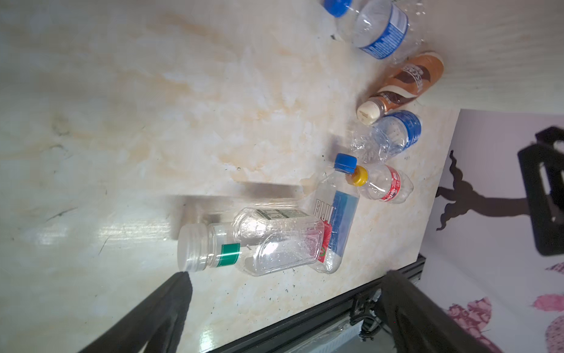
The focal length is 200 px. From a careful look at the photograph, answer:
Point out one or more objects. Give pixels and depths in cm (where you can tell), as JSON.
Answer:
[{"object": "green band", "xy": [229, 255]}, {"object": "blue-capped Fiji bottle", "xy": [336, 215], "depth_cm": 27.8}]

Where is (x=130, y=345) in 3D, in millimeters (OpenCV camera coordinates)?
(-45, 47, 63)

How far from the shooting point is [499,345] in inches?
22.07

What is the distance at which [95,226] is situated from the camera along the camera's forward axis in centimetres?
17.5

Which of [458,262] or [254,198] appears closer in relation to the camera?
[254,198]

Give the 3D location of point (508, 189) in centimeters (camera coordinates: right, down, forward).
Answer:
(63.3, 3.3, 55.5)

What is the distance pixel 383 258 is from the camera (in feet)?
1.70

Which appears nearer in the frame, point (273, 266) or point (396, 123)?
point (273, 266)

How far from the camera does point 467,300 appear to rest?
61.7cm

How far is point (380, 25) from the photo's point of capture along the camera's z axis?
241 millimetres

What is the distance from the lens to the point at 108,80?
6.13 inches

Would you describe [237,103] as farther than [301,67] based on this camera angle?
No

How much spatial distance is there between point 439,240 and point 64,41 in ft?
3.01

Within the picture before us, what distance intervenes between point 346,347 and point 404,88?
1.775ft

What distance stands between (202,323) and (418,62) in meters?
0.47

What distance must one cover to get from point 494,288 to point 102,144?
906 millimetres

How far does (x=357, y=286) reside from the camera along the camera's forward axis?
47.0 cm

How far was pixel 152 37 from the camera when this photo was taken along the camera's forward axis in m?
0.16
